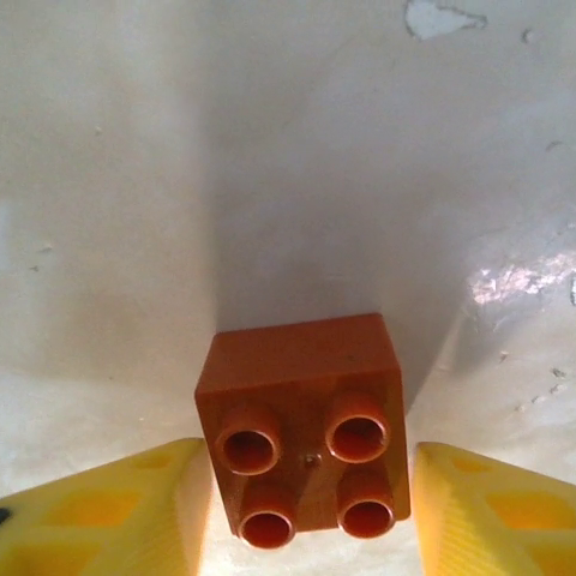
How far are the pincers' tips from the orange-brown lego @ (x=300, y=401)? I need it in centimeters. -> 2.6
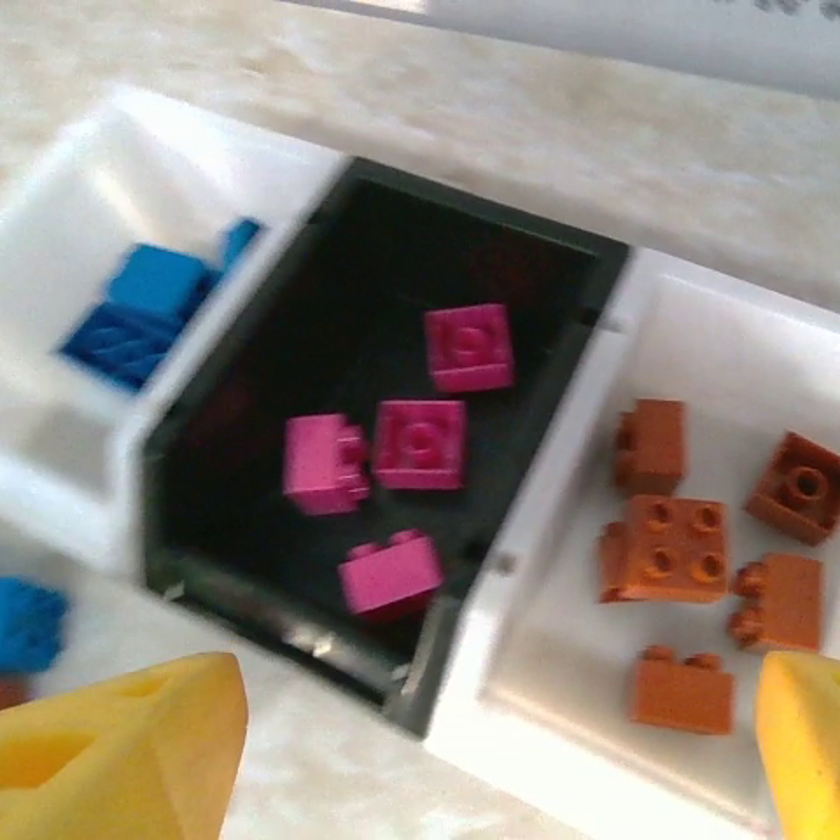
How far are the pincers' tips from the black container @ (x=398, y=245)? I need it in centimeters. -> 23.4
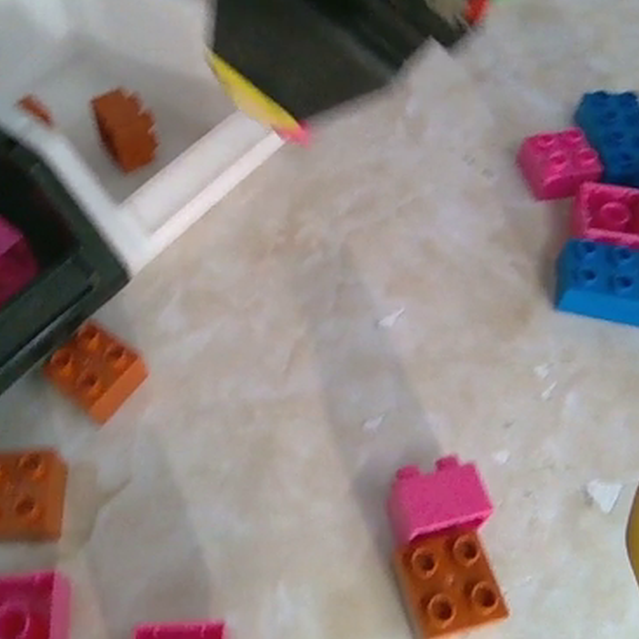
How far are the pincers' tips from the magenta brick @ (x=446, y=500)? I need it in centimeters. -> 17.2
